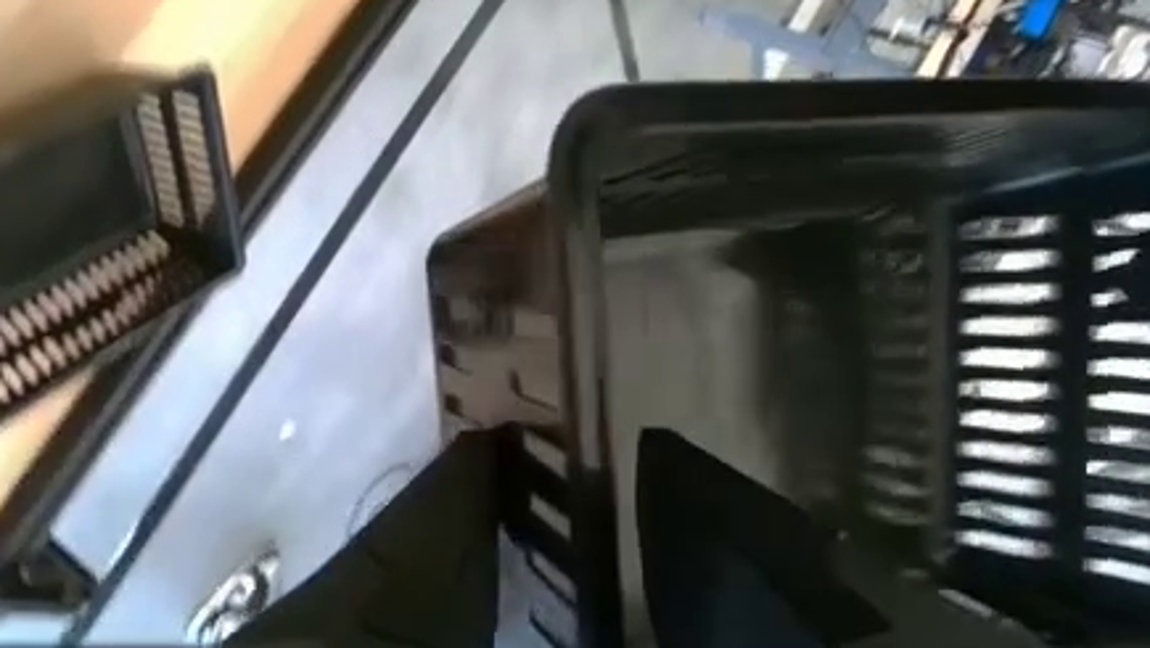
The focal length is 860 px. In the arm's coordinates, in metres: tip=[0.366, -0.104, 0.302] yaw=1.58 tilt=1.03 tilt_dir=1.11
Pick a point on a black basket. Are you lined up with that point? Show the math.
Black basket: pixel (30, 236)
Where the gripper would land if lowered vertically: (539, 479)
Offset right in the picture ≈ 0.087 m, after correcting for the viewing angle (in raw pixels, the point is left of the landing spot)
Offset up in the picture ≈ -0.144 m, after correcting for the viewing angle (in raw pixels, the point is above the landing spot)
Picture right, in the arm's axes = (cos(yaw), sin(yaw)) = (cos(1.58), sin(1.58)) = (-0.009, 1.000)
Picture up, in the arm's axes = (-sin(yaw), cos(yaw)) = (-1.000, -0.009)
Move = offset right × picture right + offset up × picture up = 0.087 × (-0.009, 1.000) + (-0.144) × (-1.000, -0.009) = (0.143, 0.088) m
Target = tip + move = (0.366, -0.104) + (0.143, 0.088) = (0.509, -0.016) m
Distance to move = √(0.143² + 0.088²) = 0.168 m
Lined up (within 0.02 m)? 0.168 ≥ 0.02, so no
